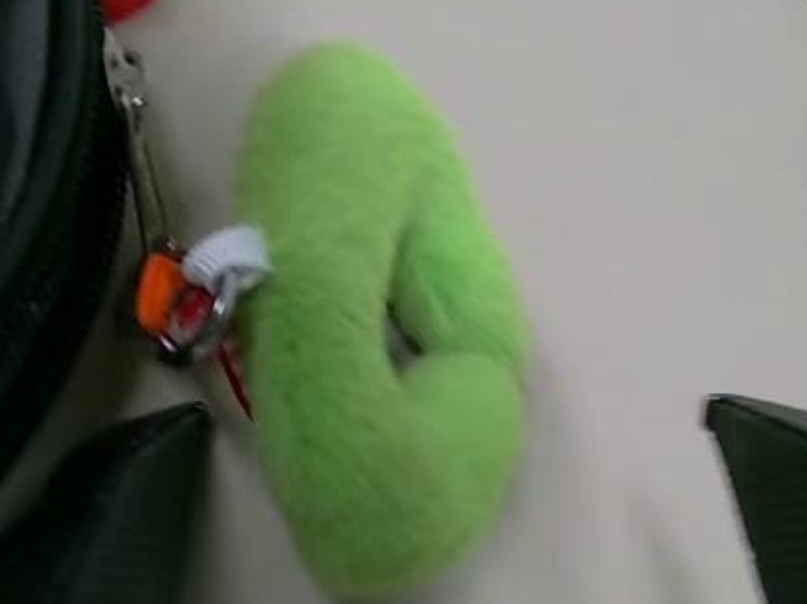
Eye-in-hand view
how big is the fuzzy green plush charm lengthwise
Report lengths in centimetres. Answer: 7.5 cm
